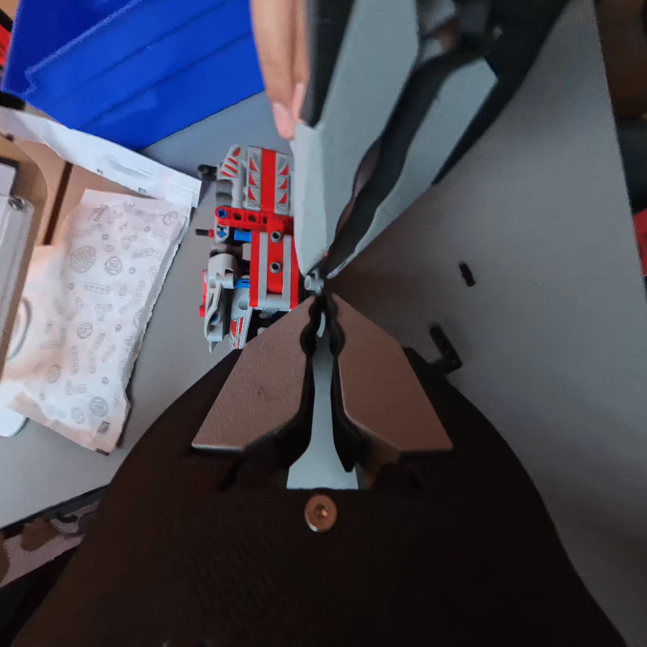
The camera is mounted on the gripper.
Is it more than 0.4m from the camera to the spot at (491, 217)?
no

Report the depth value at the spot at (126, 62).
24.7cm

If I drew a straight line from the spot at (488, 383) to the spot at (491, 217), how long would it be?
11.8cm

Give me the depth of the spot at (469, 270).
18.9cm

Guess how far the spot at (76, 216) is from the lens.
30.0cm

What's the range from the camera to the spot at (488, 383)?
17.4cm

